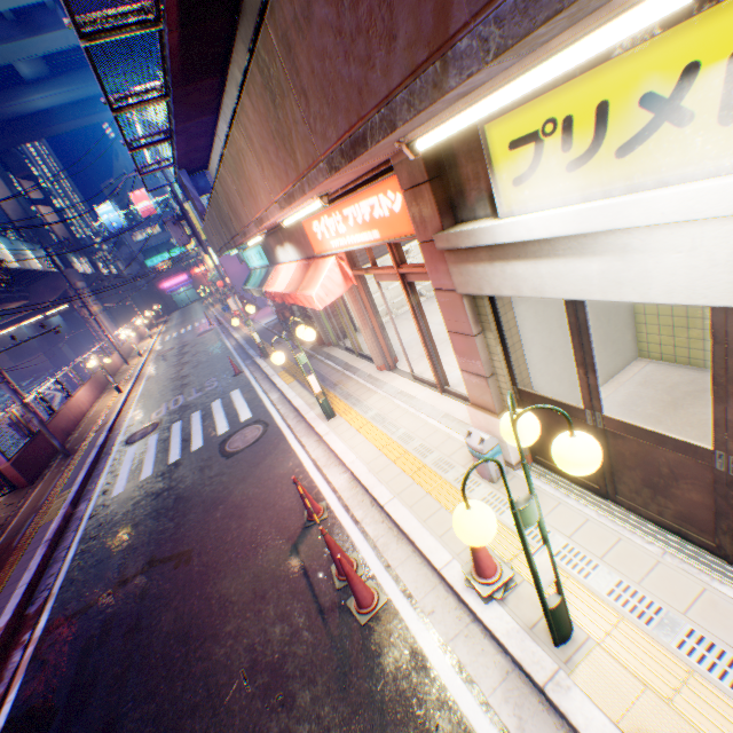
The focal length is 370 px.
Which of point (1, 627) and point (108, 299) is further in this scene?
point (108, 299)

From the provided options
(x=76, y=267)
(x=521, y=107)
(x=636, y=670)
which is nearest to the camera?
(x=521, y=107)

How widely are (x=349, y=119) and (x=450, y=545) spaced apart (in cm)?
445

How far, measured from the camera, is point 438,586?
422cm

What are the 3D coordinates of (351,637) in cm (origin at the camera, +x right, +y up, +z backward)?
(-17, -305, -412)

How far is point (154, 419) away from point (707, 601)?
15.7m

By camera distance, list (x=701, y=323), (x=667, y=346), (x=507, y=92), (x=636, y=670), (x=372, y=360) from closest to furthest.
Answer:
(x=507, y=92), (x=636, y=670), (x=701, y=323), (x=667, y=346), (x=372, y=360)

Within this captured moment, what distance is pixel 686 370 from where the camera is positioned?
5422 millimetres

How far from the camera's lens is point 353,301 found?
8.65 meters

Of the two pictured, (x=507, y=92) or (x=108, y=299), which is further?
(x=108, y=299)

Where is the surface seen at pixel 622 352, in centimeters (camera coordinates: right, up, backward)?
(410, 23, -588)

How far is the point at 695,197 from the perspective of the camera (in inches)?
74.1

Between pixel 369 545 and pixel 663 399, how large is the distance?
4.59 meters

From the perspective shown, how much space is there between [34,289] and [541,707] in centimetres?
4757

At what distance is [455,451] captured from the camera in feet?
19.0

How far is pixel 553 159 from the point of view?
250cm

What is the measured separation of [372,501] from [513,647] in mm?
2844

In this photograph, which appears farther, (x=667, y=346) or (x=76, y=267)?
(x=76, y=267)

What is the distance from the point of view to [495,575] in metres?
3.72

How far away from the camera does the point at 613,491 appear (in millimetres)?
3947

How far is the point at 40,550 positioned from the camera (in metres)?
8.16

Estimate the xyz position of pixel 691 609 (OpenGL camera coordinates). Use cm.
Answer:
(270, -202, -304)

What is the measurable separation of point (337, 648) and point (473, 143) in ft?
17.4
